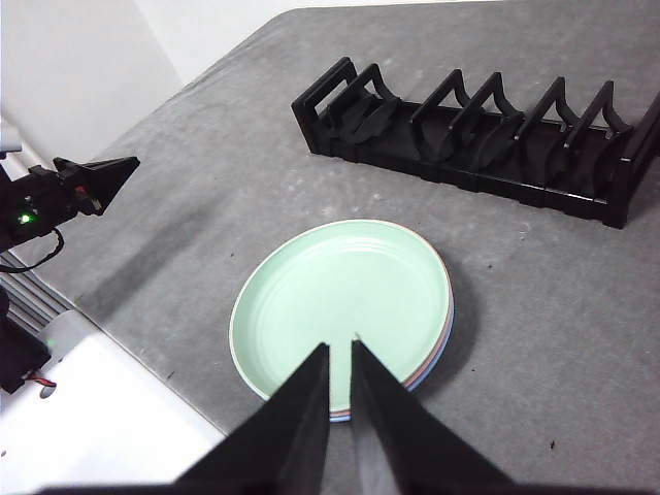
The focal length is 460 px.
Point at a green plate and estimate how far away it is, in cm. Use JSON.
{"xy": [349, 278], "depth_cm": 46.6}
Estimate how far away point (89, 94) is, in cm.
146.1
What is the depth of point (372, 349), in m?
0.41
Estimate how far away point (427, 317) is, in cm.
40.3
